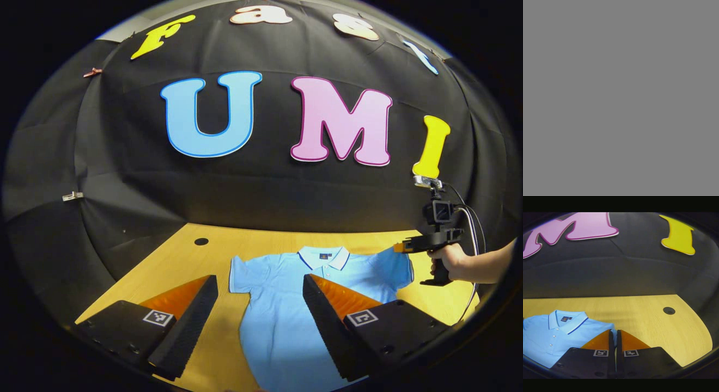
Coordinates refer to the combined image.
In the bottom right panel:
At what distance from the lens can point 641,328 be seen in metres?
0.237

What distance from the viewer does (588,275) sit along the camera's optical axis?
10.97 inches

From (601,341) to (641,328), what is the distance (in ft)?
0.597

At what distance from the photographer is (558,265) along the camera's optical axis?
0.215 metres

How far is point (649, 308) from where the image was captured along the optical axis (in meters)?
0.325

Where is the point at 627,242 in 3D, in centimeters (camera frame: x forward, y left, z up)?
(20.4, -2.4, 18.6)

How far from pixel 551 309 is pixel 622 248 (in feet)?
1.381

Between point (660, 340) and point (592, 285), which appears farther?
point (592, 285)

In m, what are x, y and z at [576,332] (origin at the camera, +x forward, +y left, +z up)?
(0.197, 0.134, -0.134)

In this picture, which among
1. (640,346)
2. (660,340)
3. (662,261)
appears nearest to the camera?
(640,346)

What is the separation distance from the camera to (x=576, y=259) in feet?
0.731

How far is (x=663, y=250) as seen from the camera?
22.5 centimetres

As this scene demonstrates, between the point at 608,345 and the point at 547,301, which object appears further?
the point at 547,301

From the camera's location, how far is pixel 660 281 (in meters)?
0.348

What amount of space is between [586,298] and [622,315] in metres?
0.206

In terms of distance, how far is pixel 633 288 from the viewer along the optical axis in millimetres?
364

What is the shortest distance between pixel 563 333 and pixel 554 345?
6.5 cm
